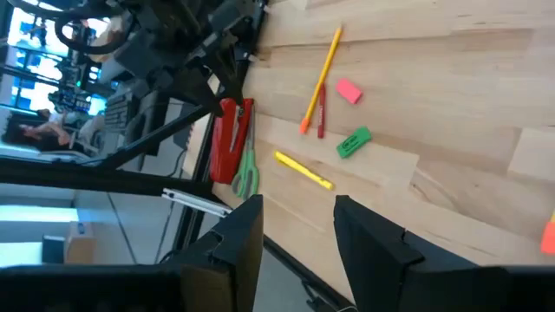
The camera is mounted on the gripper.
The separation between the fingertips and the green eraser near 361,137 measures 28.4 cm.
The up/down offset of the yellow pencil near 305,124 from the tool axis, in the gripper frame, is 5.1 cm down.
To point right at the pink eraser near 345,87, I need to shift 9.1 cm to the right and 0.8 cm up.
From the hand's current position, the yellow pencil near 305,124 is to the right.
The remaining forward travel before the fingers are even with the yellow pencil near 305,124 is 34.3 cm.
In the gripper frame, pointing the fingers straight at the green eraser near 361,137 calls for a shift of 10.3 cm to the right and 4.9 cm down.
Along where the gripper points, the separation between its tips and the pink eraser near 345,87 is 31.8 cm.
